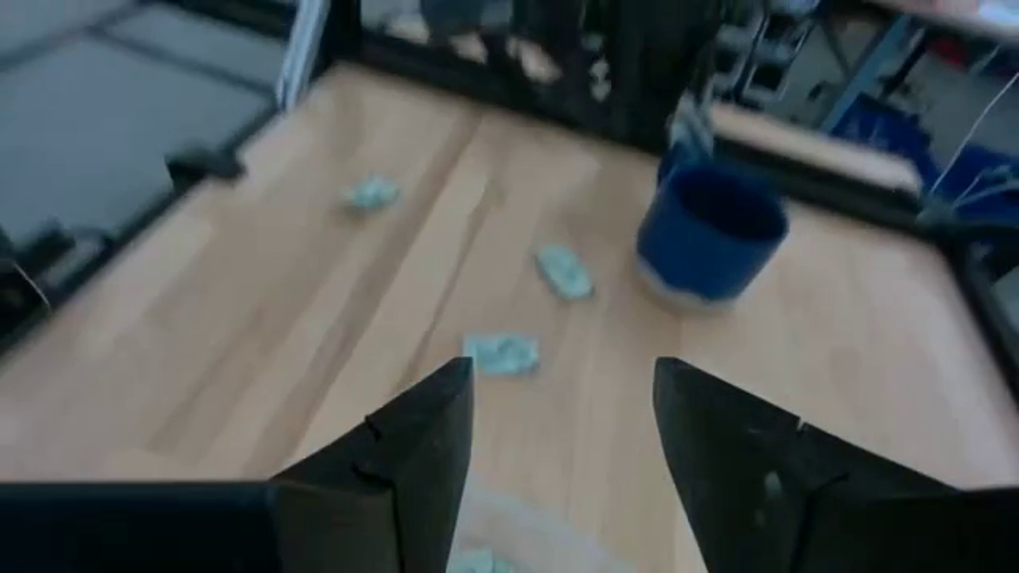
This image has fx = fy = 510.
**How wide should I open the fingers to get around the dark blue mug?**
97 mm.

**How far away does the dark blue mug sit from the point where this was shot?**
397 mm.

